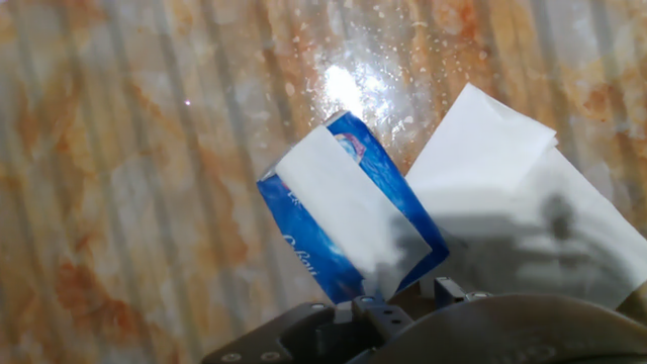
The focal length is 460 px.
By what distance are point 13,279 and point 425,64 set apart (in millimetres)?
438

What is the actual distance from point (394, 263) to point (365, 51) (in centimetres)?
18.2

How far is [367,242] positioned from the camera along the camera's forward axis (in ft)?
1.153

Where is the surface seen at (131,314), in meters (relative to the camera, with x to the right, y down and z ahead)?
(-0.187, 0.124, 0.434)

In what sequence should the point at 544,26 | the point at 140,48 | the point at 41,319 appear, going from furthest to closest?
the point at 41,319 → the point at 140,48 → the point at 544,26

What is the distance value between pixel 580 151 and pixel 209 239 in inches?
13.06

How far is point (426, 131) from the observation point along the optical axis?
15.56 inches

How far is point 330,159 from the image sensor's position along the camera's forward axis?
354 millimetres

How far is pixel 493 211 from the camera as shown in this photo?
1.280 feet

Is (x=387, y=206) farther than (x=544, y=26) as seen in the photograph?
No

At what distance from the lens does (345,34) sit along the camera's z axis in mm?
397

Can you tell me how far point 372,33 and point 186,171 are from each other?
207 mm

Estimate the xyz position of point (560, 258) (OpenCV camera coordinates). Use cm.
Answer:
(19.5, 6.3, 38.9)

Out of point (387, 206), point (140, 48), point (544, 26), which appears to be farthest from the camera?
point (140, 48)

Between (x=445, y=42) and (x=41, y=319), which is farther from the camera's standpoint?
(x=41, y=319)

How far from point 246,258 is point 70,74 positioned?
23.5 cm

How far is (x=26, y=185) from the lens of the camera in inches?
17.17

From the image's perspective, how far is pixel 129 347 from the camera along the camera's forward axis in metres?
0.437

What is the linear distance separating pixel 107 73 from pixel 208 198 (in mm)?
147

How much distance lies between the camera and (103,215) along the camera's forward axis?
0.430 meters

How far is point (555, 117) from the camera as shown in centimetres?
38.4

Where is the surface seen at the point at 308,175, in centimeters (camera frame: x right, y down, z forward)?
(-1.6, -0.7, 35.4)
